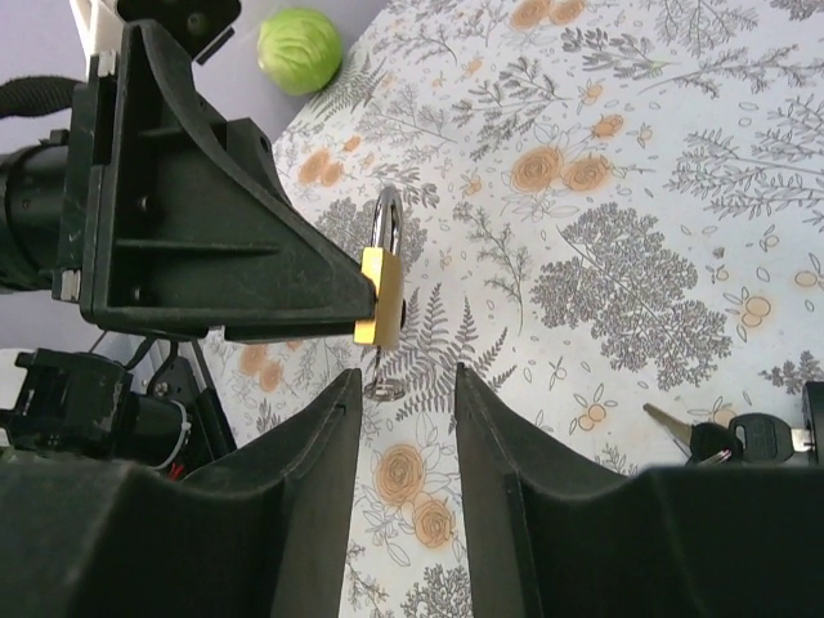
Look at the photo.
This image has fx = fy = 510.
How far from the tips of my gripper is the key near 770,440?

around 0.170 metres

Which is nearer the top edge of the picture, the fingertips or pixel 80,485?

the fingertips

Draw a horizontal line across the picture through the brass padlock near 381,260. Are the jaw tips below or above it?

below

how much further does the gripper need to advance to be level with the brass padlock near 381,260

around 0.034 metres

